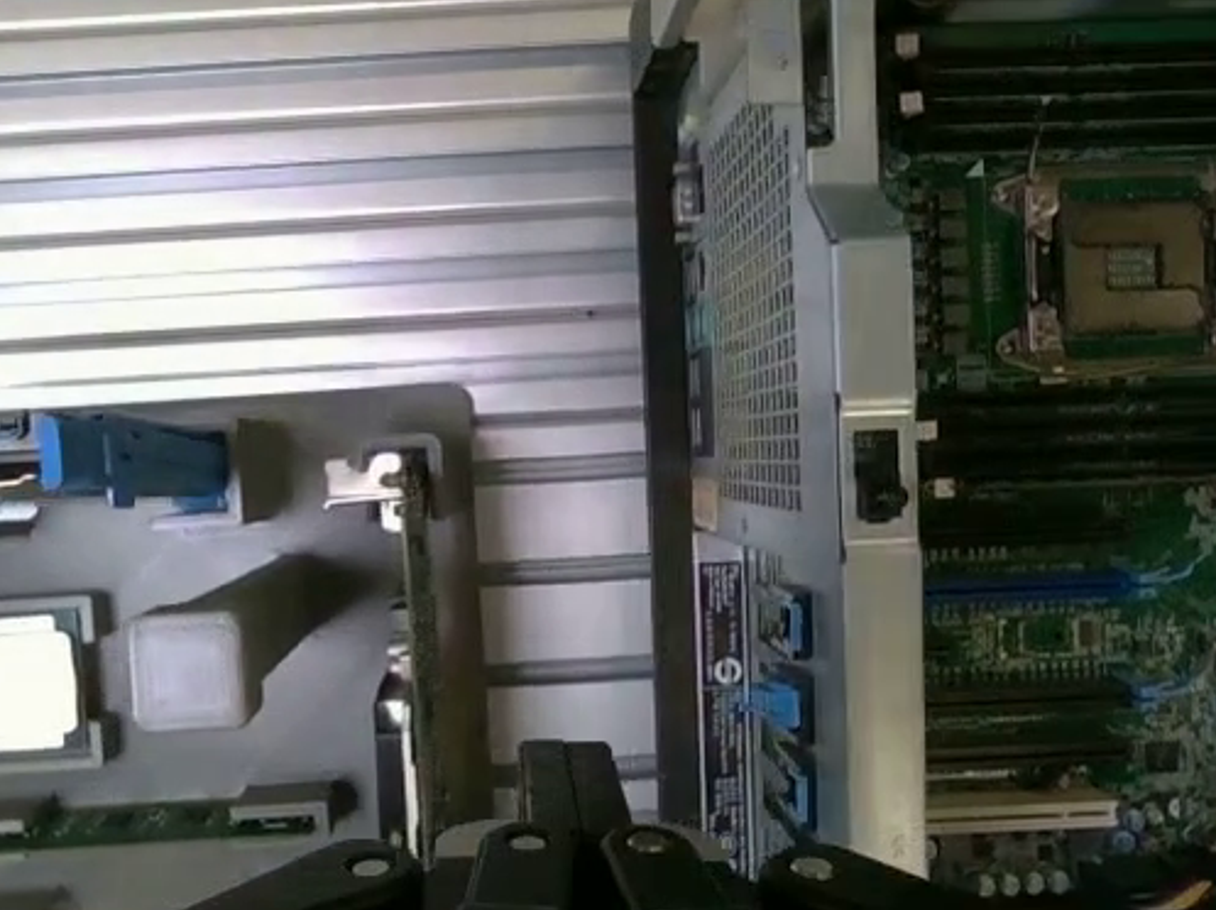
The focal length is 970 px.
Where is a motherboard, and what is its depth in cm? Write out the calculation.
Pixel: (1085, 167)
Endpoints: (1078, 25), (1078, 898)
Span in pixels = 898 - 25 = 873 px
Real span ≈ 31.9 cm
Depth = focal length · real span / span in pixels = 970 · 31.9 / 873 = 35.4 cm
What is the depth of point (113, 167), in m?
0.372
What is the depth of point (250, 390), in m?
0.374
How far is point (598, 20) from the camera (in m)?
0.367
